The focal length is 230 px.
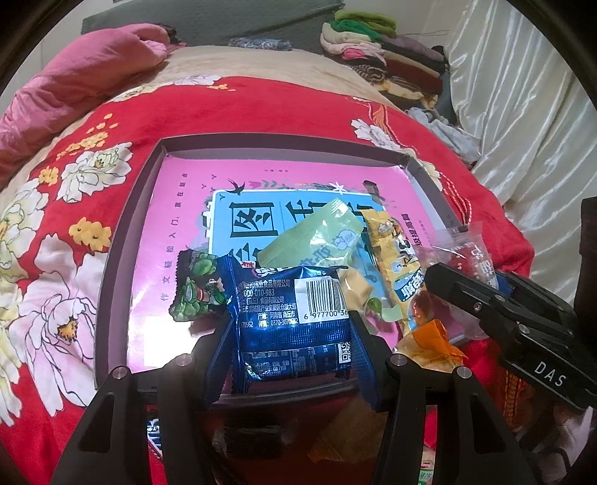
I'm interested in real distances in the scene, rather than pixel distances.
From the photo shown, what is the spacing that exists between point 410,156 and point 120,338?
13.69 inches

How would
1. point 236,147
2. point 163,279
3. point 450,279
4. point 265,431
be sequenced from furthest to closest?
1. point 236,147
2. point 163,279
3. point 450,279
4. point 265,431

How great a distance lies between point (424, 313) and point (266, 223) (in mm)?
138

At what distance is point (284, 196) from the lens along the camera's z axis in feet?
0.67

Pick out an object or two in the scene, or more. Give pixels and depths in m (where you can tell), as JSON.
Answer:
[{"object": "pale shiny curtain", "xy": [522, 111]}, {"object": "light green packet", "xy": [317, 234], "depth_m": 0.148}, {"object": "orange wrapper", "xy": [428, 343], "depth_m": 0.087}, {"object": "shallow grey tray", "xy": [123, 261], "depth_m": 0.127}, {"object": "blue panel", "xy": [286, 214], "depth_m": 0.193}, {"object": "yellow packet", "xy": [395, 254], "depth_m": 0.162}]

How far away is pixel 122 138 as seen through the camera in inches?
8.32

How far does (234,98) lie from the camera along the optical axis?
0.33 meters

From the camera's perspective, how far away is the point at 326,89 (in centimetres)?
50.5

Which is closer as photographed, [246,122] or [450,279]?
[450,279]

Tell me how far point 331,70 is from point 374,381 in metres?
1.05

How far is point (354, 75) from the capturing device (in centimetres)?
73.2

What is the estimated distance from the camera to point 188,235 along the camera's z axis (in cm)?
16.5

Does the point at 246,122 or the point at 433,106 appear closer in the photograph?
the point at 246,122

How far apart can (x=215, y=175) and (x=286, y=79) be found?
51.1cm

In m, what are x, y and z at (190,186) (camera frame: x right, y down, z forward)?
(-0.095, -0.063, 0.191)

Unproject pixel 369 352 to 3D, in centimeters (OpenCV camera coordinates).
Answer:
(3.0, 3.8, 8.2)

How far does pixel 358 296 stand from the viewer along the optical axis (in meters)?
0.13

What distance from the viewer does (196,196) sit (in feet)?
0.61
